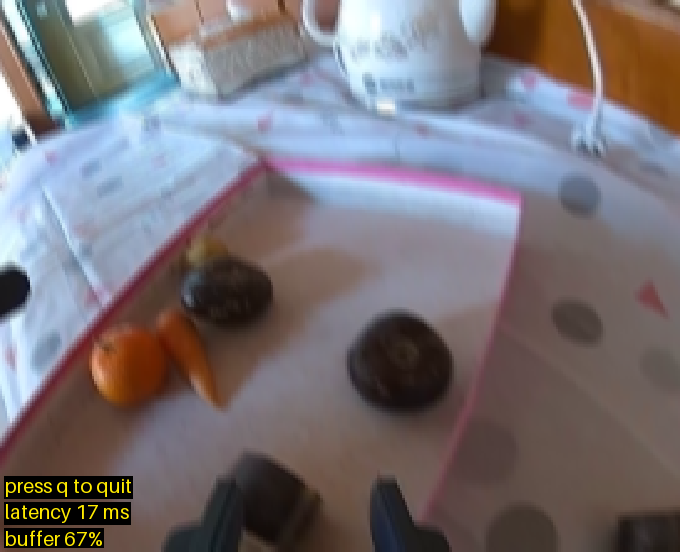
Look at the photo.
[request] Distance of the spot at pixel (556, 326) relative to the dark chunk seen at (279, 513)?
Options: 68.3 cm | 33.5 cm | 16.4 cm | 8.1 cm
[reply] 16.4 cm
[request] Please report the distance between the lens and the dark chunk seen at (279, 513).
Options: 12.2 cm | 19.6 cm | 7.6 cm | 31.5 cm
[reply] 12.2 cm
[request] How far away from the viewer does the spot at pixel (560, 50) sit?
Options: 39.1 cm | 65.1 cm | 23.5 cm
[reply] 39.1 cm
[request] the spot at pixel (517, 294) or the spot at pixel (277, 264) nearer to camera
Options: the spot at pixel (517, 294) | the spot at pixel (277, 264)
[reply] the spot at pixel (517, 294)
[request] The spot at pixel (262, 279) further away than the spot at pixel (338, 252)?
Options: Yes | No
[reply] No
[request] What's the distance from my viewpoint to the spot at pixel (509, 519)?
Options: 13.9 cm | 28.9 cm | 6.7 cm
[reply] 13.9 cm
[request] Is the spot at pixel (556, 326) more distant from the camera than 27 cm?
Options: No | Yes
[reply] No
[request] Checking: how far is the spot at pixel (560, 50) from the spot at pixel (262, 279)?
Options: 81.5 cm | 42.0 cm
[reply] 42.0 cm
